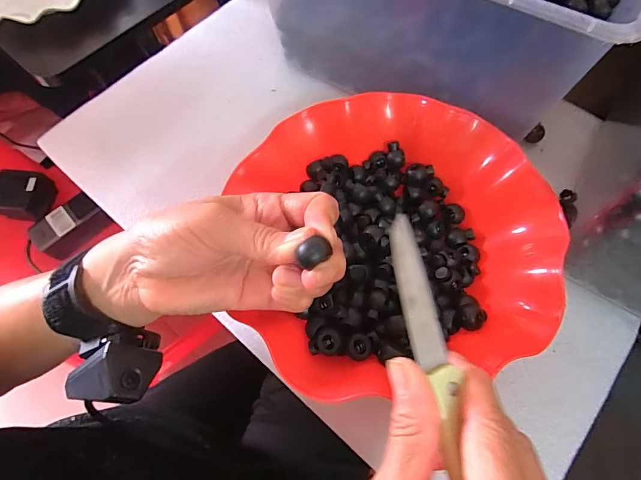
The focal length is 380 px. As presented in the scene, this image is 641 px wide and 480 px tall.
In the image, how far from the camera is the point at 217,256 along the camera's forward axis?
20.2cm

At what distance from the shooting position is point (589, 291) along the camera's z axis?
289 mm

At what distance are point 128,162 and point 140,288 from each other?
212 millimetres

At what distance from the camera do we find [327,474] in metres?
0.393

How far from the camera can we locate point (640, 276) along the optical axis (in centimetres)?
24.1

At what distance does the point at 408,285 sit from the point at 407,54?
0.224 meters

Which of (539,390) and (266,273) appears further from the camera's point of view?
(539,390)

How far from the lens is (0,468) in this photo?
22.8 cm

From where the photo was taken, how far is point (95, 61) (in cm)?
45.8

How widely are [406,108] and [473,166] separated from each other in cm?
7.1

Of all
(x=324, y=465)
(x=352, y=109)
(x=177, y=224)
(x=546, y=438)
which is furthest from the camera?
(x=324, y=465)

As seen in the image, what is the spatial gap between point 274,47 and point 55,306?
33.4 cm

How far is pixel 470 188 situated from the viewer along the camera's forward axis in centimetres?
30.9

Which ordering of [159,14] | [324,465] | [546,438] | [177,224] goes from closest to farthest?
1. [177,224]
2. [546,438]
3. [324,465]
4. [159,14]

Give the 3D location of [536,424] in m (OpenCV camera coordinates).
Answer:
(0.147, 0.126, 0.260)

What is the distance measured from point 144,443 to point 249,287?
20.2cm

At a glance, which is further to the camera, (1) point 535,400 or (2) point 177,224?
(1) point 535,400

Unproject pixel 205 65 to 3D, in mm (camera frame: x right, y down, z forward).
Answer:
(-129, -195, 428)

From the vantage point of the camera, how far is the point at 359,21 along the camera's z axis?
32.2 cm

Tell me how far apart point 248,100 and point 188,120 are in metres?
0.066

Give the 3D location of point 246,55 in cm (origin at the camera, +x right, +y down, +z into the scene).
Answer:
(-8.2, -20.6, 42.5)

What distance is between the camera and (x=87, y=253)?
0.779ft

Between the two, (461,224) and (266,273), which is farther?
(461,224)
